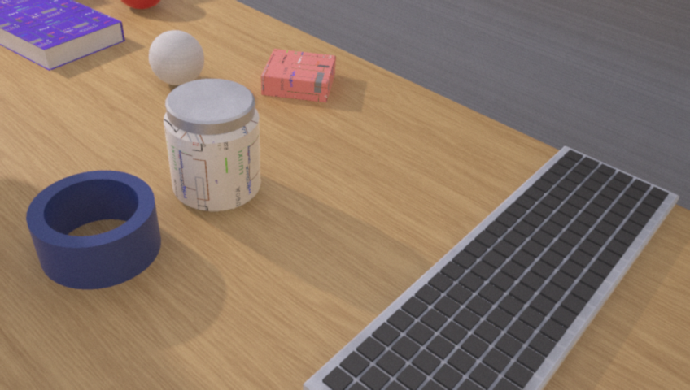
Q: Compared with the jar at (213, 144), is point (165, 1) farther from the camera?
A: Yes
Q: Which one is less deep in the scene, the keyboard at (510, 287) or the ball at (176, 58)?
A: The keyboard
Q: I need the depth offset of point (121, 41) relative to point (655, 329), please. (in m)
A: 0.35 m
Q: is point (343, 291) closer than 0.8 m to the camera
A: Yes
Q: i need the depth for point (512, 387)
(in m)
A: 0.45 m
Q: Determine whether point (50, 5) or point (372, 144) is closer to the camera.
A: Point (372, 144)
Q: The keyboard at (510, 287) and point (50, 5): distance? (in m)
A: 0.75 m
